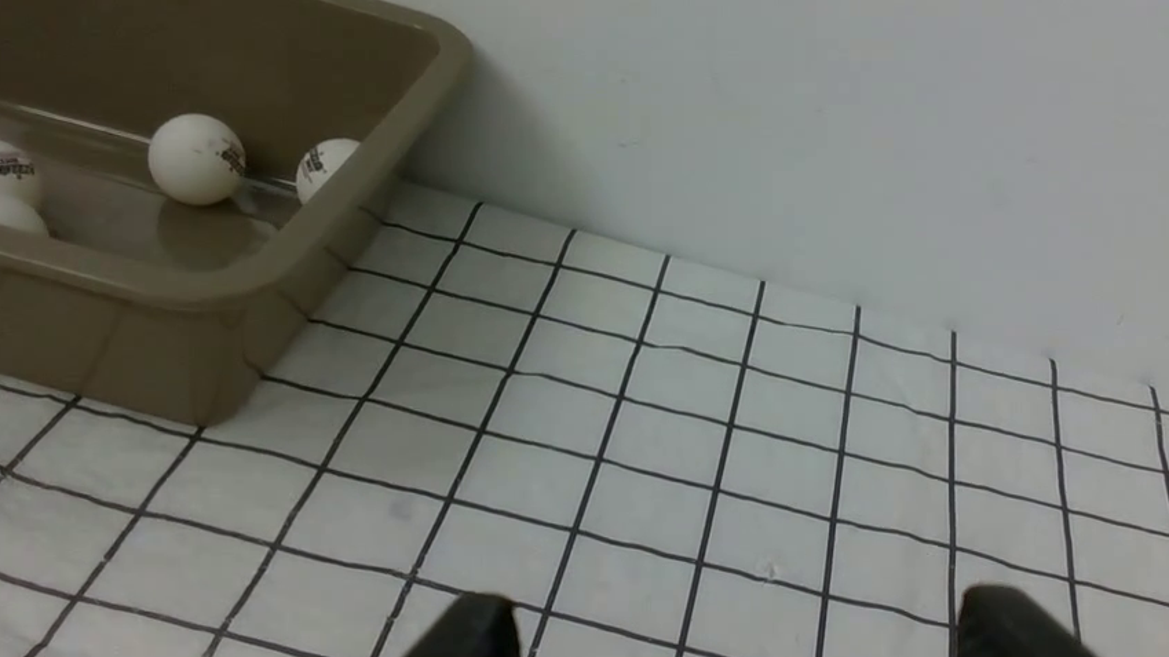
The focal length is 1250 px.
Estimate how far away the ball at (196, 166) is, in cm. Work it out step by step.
Real span ~ 3.9 cm
Edges: (196, 115), (196, 204)
Span in the image = 204 - 115 = 89 px
Depth = focal length * real span / span in the image = 1250 * 3.9 / 89 = 54.8 cm
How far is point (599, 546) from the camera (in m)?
0.456
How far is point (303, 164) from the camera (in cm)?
55.5
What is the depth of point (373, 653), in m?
0.402
